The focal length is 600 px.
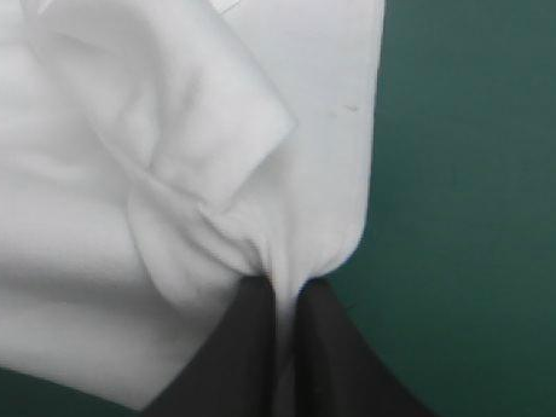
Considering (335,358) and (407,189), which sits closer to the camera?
(335,358)

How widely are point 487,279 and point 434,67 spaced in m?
0.094

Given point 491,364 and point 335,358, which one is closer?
point 335,358

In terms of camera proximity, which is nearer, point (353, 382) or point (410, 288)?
point (353, 382)

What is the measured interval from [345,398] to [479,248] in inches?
7.67

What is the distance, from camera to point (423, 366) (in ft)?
0.882

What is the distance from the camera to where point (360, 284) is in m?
0.263

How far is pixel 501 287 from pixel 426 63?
10.1cm

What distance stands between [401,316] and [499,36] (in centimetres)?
12.5

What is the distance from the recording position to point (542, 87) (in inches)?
9.61

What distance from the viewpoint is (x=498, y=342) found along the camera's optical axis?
0.869 feet

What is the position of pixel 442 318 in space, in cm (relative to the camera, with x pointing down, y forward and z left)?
(4.7, 26.4, -7.2)

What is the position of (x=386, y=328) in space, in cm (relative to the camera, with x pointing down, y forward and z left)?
(5.2, 26.6, -4.7)

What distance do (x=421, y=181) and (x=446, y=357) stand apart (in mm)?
78

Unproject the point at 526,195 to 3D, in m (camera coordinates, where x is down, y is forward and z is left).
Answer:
(-0.006, 0.253, -0.104)

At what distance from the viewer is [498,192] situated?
25.3cm

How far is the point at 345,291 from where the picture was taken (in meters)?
0.264

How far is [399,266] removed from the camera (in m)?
0.261

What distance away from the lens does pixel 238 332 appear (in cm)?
9.6

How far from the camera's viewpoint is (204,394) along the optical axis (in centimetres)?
8.0

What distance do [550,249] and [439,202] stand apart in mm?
51
